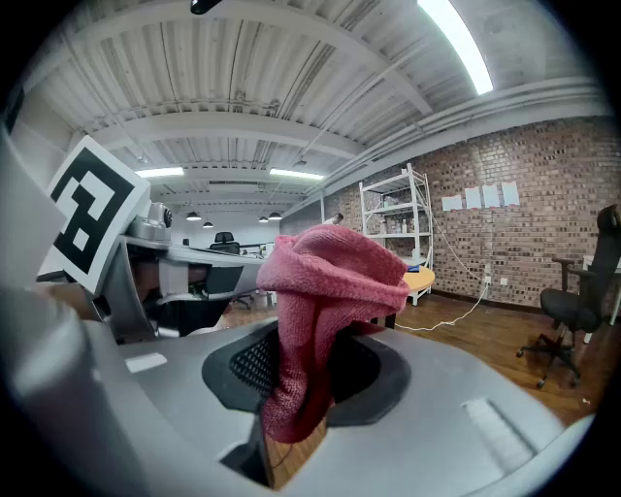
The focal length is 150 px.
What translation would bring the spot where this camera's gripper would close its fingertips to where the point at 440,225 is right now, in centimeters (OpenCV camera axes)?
(207.0, -36.9, 174.0)

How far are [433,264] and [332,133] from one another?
2923 mm

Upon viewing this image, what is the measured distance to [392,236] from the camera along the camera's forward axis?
204.5cm

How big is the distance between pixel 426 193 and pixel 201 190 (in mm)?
6344

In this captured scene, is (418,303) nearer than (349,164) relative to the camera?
Yes

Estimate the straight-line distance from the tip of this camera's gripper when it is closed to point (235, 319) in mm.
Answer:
2285

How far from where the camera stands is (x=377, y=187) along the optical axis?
2.331 m

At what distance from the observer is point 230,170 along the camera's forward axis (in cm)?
324.1

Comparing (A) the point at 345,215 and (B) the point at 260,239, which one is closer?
(A) the point at 345,215

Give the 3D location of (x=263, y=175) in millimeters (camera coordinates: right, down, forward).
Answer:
(-1226, -1891, 3612)

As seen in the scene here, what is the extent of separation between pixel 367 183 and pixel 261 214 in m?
4.243

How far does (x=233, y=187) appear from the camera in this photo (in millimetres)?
3808

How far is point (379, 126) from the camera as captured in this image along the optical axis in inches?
82.31

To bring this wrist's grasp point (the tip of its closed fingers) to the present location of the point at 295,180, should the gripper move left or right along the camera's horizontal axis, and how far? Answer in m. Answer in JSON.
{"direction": "left", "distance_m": 0.386}

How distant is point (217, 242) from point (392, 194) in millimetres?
3422

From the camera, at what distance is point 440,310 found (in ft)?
5.006

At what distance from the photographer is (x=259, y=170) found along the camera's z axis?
11.574 feet

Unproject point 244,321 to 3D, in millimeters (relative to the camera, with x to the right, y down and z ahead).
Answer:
(-908, 1062, 1811)

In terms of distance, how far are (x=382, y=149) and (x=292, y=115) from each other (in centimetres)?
167.1

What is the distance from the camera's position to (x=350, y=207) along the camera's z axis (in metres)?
3.667

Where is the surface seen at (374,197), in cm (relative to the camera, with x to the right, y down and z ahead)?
(142.5, -106.0, 298.1)

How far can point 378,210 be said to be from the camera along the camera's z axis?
223.5 centimetres

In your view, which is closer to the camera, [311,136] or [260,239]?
[311,136]

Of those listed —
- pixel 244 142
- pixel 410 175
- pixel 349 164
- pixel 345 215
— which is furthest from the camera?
pixel 345 215

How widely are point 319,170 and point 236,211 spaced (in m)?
3.509

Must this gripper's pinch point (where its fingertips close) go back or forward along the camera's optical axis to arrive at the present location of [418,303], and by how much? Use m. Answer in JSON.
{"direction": "forward", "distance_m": 1.731}

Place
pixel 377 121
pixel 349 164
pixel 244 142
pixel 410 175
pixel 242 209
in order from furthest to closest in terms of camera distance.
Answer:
pixel 242 209 > pixel 349 164 > pixel 244 142 > pixel 377 121 > pixel 410 175
